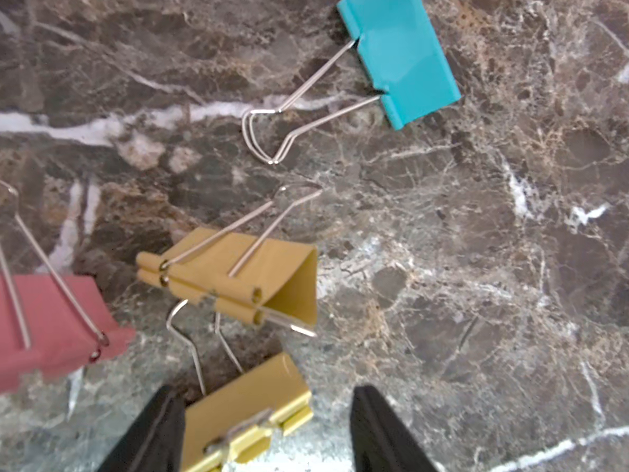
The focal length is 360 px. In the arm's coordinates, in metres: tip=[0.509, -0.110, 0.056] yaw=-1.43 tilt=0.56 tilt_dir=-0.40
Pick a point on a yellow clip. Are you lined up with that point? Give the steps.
Yellow clip: pixel (231, 423)
Where the gripper would land: (235, 349)
Error right in the image ≈ -0.005 m
Error up in the image ≈ -0.015 m
Image right, in the arm's axes = (cos(yaw), sin(yaw)) = (cos(-1.43), sin(-1.43)) = (0.140, -0.990)
Image up, in the arm's axes = (-sin(yaw), cos(yaw)) = (0.990, 0.140)
Move = error right × image right + error up × image up = -0.005 × (0.140, -0.990) + (-0.015) × (0.990, 0.140) = (-0.016, 0.003) m
New position = tip + move = (0.509, -0.110) + (-0.016, 0.003) = (0.493, -0.107) m
Length of the move = √((-0.016)² + 0.003²) = 0.016 m
Lined up (within 0.02 m)? 0.016 < 0.02, so yes
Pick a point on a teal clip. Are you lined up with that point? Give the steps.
Teal clip: pixel (383, 12)
Where the gripper would land: (235, 349)
Error right in the image ≈ 0.050 m
Error up in the image ≈ 0.115 m
Image right, in the arm's axes = (cos(yaw), sin(yaw)) = (cos(-1.43), sin(-1.43)) = (0.140, -0.990)
Image up, in the arm's axes = (-sin(yaw), cos(yaw)) = (0.990, 0.140)
Move = error right × image right + error up × image up = 0.050 × (0.140, -0.990) + 0.115 × (0.990, 0.140) = (0.121, -0.033) m
New position = tip + move = (0.509, -0.110) + (0.121, -0.033) = (0.630, -0.143) m
Length of the move = √(0.121² + (-0.033)²) = 0.125 m
Lined up (within 0.02 m)? 0.125 ≥ 0.02, so no
